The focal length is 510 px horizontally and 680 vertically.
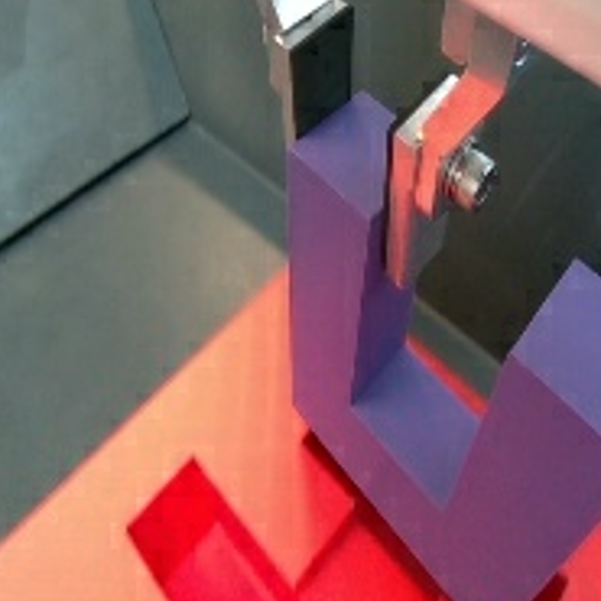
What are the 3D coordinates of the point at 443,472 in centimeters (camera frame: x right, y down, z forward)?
(4.8, 4.3, 16.6)

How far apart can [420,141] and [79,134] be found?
37.1cm

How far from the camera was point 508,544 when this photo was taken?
13.5cm

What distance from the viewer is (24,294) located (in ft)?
1.177

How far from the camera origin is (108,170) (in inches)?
16.58

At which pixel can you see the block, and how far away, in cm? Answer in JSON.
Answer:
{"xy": [423, 430], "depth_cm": 17.3}

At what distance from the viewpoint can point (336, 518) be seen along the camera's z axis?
195 millimetres

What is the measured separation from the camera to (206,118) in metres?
0.438

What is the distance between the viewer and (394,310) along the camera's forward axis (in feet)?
0.544

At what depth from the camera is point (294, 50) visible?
0.418 ft

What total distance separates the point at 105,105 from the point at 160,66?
0.179 feet

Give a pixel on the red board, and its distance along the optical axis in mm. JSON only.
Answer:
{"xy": [60, 599], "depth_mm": 190}

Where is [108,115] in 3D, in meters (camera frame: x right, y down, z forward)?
(-0.155, -0.113, 0.424)

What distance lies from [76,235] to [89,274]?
0.126ft

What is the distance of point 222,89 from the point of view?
411mm

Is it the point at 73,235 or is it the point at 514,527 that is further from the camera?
the point at 73,235

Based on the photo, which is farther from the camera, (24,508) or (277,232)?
(277,232)

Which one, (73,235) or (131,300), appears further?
(73,235)

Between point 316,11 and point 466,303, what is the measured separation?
0.642ft
